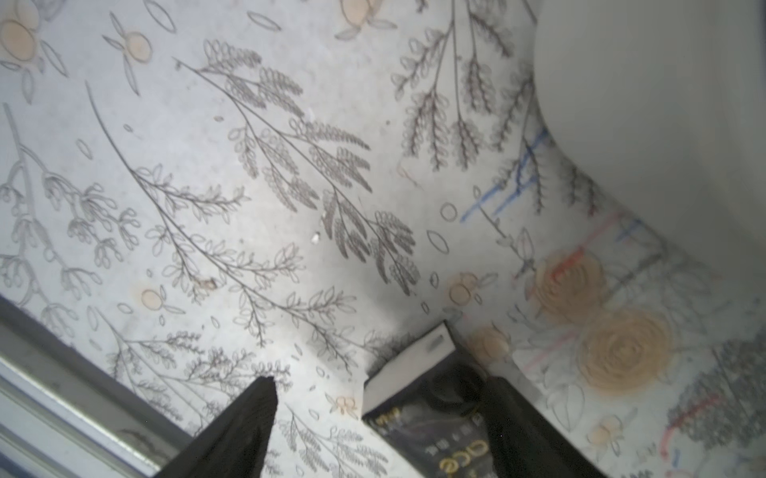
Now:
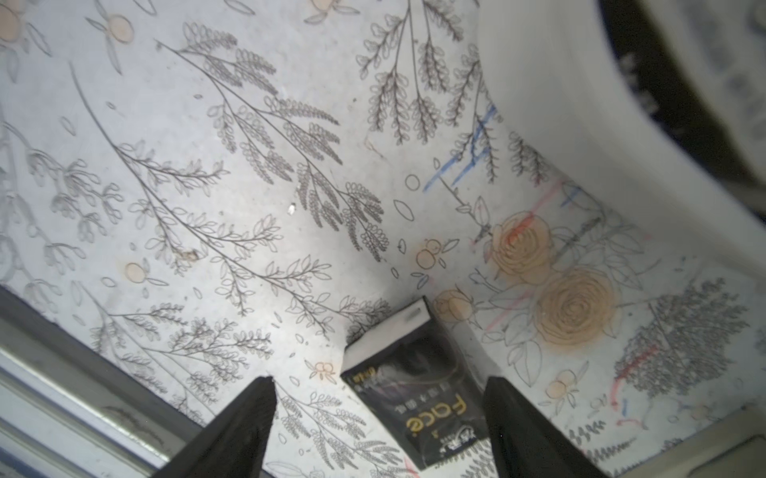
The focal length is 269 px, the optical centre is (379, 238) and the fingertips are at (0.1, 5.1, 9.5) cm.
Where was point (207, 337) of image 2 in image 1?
[224, 367]
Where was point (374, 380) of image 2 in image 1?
[399, 421]
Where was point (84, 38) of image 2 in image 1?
[101, 57]
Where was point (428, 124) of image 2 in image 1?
[469, 149]
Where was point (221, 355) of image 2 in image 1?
[238, 385]
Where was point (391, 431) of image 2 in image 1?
[423, 474]
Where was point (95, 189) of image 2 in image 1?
[111, 214]
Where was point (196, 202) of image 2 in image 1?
[214, 230]
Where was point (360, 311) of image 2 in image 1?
[386, 346]
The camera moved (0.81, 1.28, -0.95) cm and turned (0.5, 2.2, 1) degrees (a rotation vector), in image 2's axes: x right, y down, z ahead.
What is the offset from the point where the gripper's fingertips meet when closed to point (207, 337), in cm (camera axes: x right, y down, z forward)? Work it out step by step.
Same point in image 1: (224, 367)
Lens distortion: small
With the camera's turn undone = (224, 367) rotated by (-0.5, -2.2, -1) degrees = (212, 376)
Shift in y = 376 - 337 = 39 px
Pixels from centre = 376 - 238 = 138 px
Depth = (focal length * move down - pixels from centre * move ahead) / shift = (269 * 1.28 - 138 * (-0.95)) / 39 = (344.32 - (-131.1)) / 39 = 475.42 / 39 = 12.2 cm
Right of the camera ≈ -7.8 cm
Down from the camera ≈ 4.2 cm
From the fingertips = (right, down, depth) - fingertips = (-7.8, 4.2, 12.2) - (0.1, 5.1, 9.5) = (-7.9, -0.9, 2.7) cm
Between the fingers? no
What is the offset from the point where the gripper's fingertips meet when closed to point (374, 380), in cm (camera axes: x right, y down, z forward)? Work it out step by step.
Same point in image 1: (399, 421)
Lens distortion: small
With the camera's turn undone = (399, 421) rotated by (-0.5, -2.2, -1) degrees = (392, 424)
Shift in y = 424 - 380 = 44 px
Pixels from centre = 424 - 238 = 186 px
Depth = (focal length * move down - pixels from centre * move ahead) / shift = (269 * 1.28 - 186 * (-0.95)) / 44 = (344.32 - (-176.7)) / 44 = 521.02 / 44 = 11.8 cm
Right of the camera ≈ -0.2 cm
Down from the camera ≈ 5.8 cm
From the fingertips = (right, down, depth) - fingertips = (-0.2, 5.8, 11.8) - (0.1, 5.1, 9.5) = (-0.3, 0.7, 2.3) cm
Between the fingers? no
